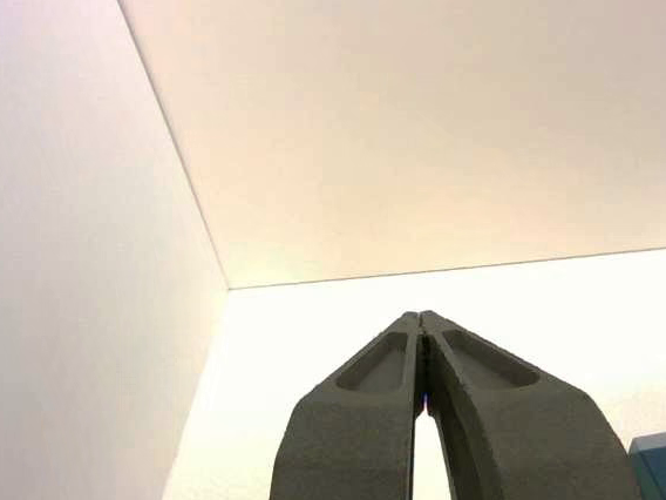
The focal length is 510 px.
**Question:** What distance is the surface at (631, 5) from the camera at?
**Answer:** Approximately 43.1 cm

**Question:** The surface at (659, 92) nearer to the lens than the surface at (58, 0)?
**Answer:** No

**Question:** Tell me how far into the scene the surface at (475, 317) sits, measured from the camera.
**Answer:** Approximately 55.8 cm

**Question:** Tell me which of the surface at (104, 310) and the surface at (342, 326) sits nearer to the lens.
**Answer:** The surface at (104, 310)

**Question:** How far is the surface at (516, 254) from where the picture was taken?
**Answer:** Approximately 60.4 cm

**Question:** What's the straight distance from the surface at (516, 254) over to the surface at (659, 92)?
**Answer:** Approximately 23.3 cm

